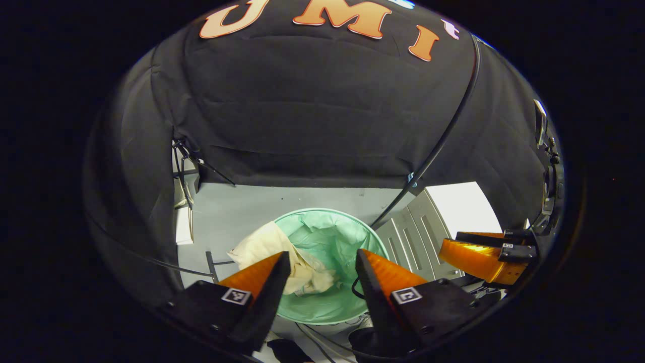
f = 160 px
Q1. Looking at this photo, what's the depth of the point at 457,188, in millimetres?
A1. 497 mm

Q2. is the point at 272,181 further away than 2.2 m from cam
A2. nope

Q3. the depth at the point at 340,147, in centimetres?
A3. 85.3 cm

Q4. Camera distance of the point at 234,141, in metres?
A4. 0.754 m

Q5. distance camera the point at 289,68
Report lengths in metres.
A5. 0.471 m

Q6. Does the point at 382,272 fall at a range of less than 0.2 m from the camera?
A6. yep

